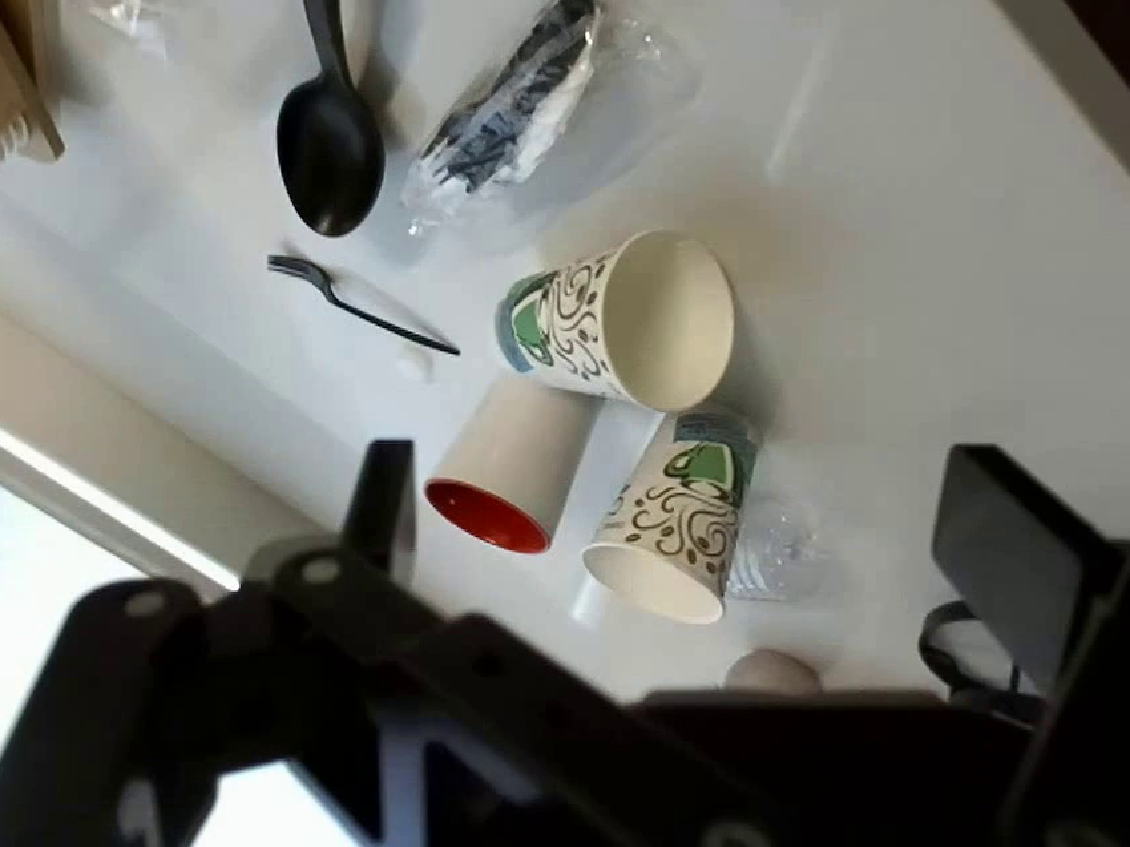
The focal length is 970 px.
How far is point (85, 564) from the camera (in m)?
1.18
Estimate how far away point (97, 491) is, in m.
1.16
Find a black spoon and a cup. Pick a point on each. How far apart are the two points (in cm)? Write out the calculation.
Black spoon: pixel (326, 124), depth ≈ 49.9 cm
Cup: pixel (616, 326), depth ≈ 45.8 cm
Difference in the image plane ≈ 17.8 cm
Depth difference = 49.9 - 45.8 = 4.1 cm
Straight-line distance = √(difference in the image plane² + depth difference²) = √(17.8² + 4.1²) = 18.3 cm
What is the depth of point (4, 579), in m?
1.14
